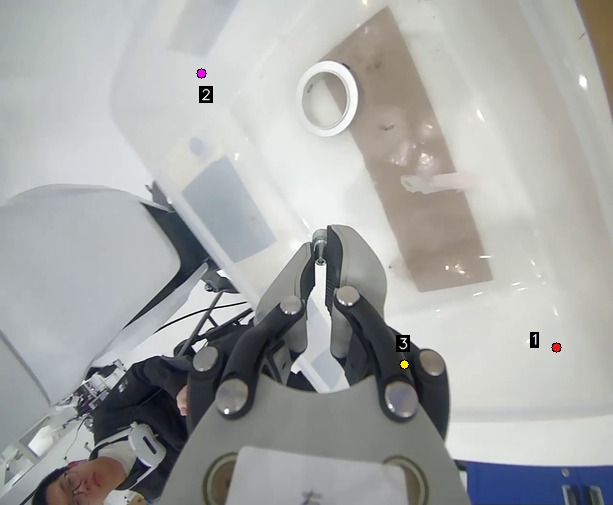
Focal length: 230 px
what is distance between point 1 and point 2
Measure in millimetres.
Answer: 409
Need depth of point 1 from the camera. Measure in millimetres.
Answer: 192
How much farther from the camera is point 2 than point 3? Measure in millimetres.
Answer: 141
